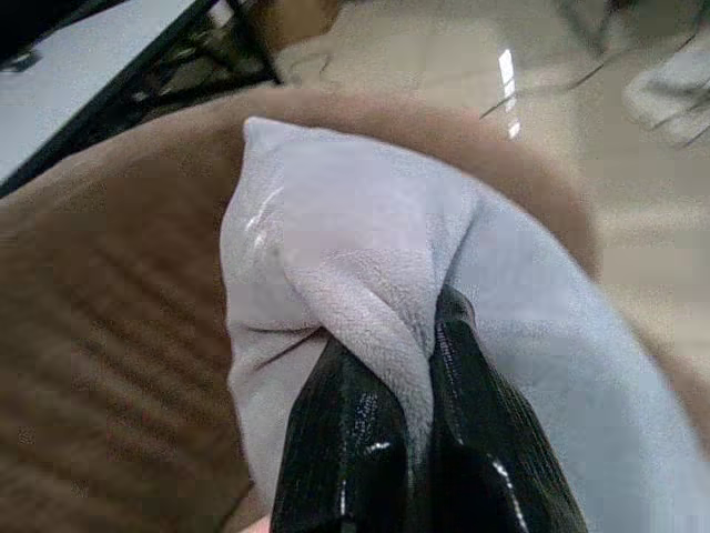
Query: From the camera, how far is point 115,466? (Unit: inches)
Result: 17.7 inches.
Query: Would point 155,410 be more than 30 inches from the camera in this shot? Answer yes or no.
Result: No.
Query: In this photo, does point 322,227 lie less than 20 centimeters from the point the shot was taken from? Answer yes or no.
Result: Yes.
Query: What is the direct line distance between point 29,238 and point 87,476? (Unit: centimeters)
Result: 24.0 centimeters.
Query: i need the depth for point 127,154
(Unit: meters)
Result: 0.473 meters.
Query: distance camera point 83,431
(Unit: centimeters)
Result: 44.2 centimeters.
